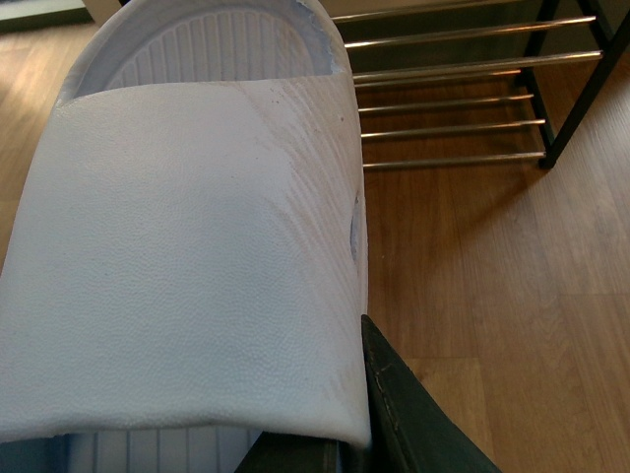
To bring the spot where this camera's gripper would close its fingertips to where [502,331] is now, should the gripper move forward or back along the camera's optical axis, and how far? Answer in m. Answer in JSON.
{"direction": "forward", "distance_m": 0.370}

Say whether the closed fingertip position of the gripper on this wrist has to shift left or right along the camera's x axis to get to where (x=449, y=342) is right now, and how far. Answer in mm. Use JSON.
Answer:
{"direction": "right", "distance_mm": 154}

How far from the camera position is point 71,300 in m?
0.066

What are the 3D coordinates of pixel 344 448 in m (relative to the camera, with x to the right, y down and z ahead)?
(0.005, 0.035, 0.065)

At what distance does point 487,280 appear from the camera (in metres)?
0.502

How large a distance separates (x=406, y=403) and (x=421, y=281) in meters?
0.465

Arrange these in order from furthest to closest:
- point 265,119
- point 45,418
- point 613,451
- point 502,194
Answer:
point 502,194
point 613,451
point 265,119
point 45,418

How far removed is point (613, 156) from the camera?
21.85 inches

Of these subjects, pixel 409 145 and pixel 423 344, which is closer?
pixel 423 344

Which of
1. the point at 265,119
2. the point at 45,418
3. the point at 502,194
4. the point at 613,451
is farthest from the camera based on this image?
the point at 502,194

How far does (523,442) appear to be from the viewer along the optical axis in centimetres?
41.6

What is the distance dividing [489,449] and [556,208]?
32.6 cm

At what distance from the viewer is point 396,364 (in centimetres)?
7.3

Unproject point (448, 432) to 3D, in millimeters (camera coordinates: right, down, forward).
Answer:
(21, 30, 62)

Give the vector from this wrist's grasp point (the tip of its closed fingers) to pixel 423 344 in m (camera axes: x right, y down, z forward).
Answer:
(0.124, 0.103, 0.375)

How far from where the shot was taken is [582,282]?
48.4cm

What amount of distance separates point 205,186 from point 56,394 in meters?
0.041

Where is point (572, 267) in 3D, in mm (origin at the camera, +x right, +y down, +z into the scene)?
(327, 34, 494)

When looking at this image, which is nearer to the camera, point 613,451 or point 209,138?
point 209,138

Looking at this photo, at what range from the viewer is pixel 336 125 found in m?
0.089

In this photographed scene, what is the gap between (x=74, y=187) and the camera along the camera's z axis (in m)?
0.076

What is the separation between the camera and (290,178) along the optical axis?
7.5 centimetres

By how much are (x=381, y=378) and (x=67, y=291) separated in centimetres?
5.7

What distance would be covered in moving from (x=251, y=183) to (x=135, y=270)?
0.025m

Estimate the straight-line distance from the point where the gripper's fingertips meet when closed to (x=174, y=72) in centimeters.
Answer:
8.6

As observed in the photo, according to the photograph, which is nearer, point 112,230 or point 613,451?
point 112,230
